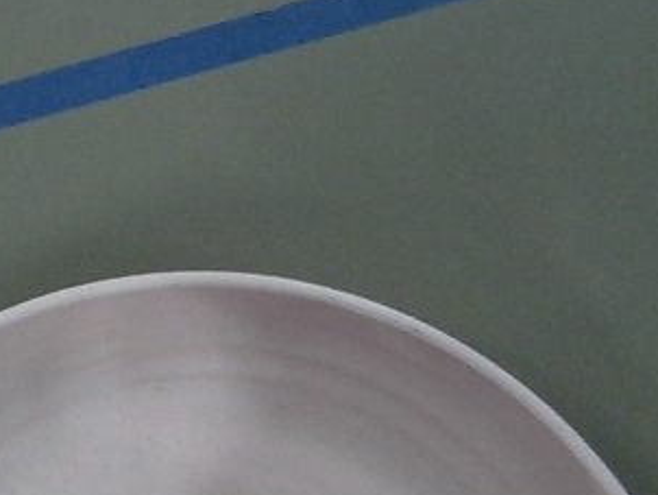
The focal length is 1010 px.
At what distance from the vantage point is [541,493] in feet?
0.677

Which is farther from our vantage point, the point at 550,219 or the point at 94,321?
the point at 550,219

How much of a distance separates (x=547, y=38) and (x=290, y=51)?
5.8cm

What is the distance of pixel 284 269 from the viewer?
22.4cm

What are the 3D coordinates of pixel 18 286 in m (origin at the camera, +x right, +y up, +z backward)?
(-0.069, -0.009, -0.218)

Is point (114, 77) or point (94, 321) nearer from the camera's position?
point (94, 321)

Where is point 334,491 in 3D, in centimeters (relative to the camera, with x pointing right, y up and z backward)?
(0.1, -5.1, -21.2)

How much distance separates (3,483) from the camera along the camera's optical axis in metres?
0.204

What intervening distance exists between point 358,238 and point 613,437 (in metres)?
0.070

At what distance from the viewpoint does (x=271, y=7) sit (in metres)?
0.231

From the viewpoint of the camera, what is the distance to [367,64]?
0.758ft

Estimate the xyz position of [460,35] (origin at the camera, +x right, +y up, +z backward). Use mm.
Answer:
(29, 48, -234)

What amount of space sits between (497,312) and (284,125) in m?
0.063

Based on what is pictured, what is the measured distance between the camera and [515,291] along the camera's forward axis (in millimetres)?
228

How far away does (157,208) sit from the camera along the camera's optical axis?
22.3cm

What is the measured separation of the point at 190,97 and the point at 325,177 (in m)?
0.035

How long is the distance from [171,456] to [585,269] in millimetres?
99

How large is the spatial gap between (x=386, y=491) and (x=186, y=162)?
84mm

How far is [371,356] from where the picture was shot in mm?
206

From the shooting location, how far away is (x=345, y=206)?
0.227 m

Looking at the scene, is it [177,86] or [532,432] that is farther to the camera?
[177,86]
